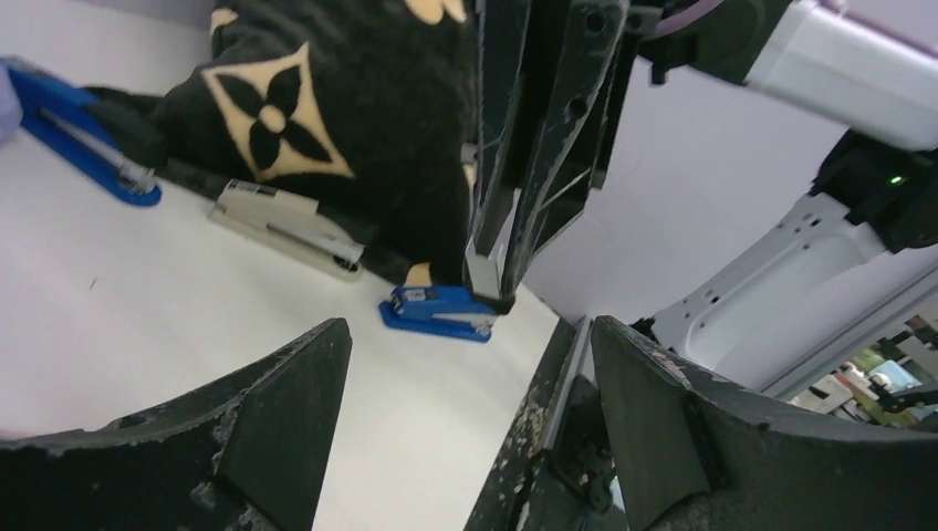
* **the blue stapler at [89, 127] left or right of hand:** left
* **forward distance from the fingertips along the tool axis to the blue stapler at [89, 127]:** 241 mm
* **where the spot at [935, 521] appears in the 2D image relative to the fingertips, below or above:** below
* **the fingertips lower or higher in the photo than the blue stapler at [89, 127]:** lower
